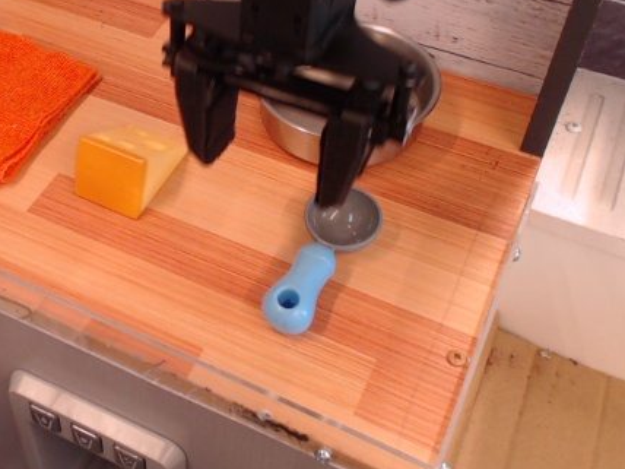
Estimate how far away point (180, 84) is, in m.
0.346
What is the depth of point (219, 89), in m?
0.354
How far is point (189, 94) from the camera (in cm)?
34.7
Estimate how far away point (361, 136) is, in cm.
31.6
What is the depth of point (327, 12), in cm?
31.2
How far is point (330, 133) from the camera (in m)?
0.323
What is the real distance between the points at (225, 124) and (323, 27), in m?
0.076
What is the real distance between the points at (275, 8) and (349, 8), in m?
0.043
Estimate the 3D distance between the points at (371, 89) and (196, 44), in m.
0.070
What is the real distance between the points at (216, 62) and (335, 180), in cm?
6.4
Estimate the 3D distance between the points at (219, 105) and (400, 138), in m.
0.076
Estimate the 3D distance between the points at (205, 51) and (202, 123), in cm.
3.0
